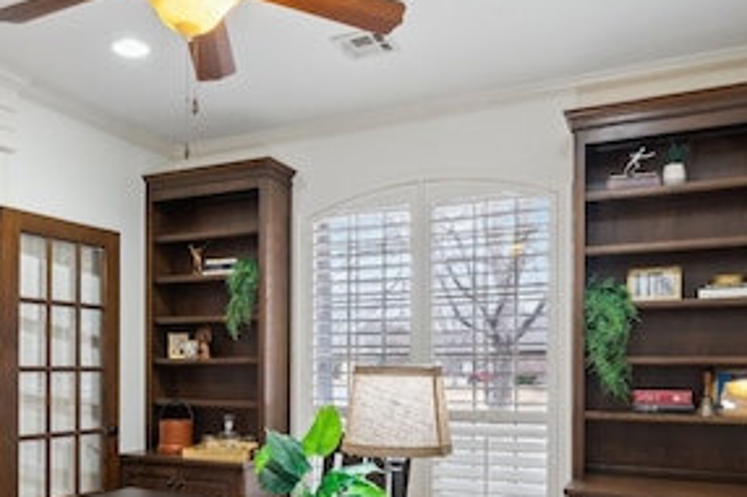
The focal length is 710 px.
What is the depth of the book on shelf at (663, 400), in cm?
342.4
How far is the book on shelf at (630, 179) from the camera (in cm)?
347.5
